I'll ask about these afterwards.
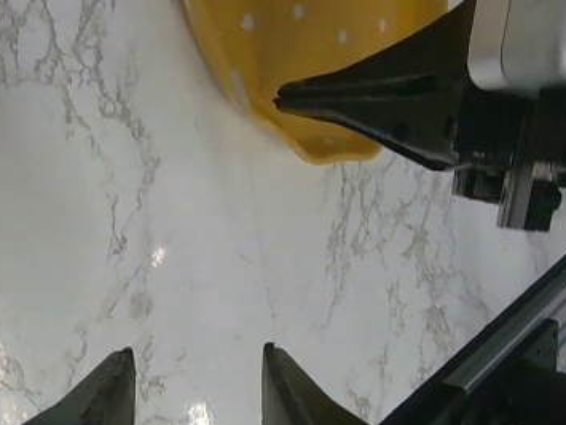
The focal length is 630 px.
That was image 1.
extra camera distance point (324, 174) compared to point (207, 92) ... 3 inches.
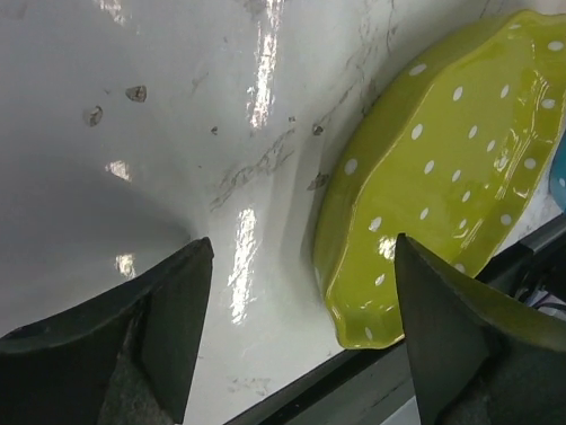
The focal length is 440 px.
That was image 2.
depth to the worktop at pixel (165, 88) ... 5 inches.
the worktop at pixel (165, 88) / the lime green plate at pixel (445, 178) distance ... 7 inches.
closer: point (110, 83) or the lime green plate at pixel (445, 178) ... Point (110, 83).
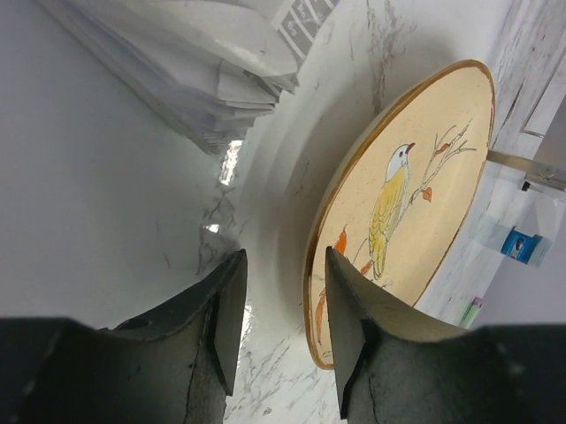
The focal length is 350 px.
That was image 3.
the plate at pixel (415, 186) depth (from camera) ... 8 inches.
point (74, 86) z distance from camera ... 3 inches.
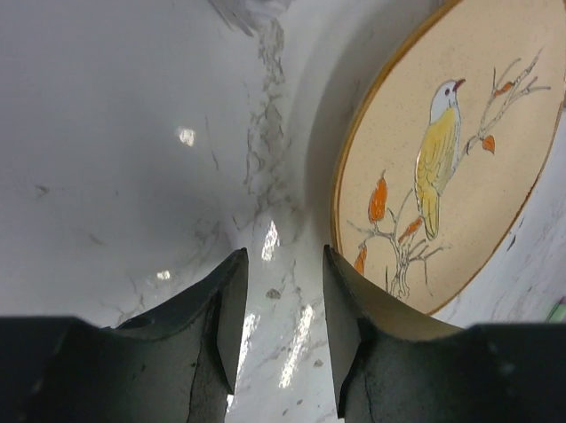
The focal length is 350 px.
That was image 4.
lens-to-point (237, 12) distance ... 4 inches.
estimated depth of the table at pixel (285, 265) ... 7 inches.
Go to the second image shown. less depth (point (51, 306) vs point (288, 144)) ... Point (51, 306).
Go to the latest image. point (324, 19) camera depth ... 5 inches.
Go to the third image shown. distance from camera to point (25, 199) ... 3 inches.
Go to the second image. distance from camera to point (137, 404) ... 3 inches.
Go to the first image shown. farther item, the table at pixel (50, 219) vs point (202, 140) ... Point (202, 140).
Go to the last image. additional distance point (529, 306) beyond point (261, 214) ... 14 inches.
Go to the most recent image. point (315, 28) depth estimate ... 5 inches.
